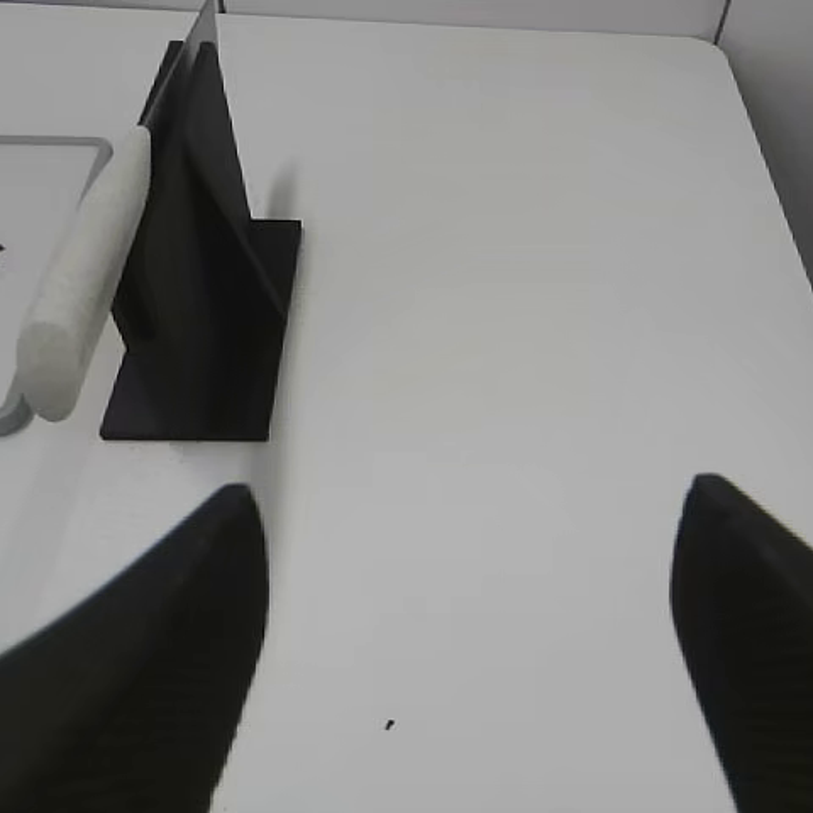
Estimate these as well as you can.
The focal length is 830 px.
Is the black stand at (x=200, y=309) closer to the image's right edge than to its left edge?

no

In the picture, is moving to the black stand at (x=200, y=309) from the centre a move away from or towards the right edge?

away from

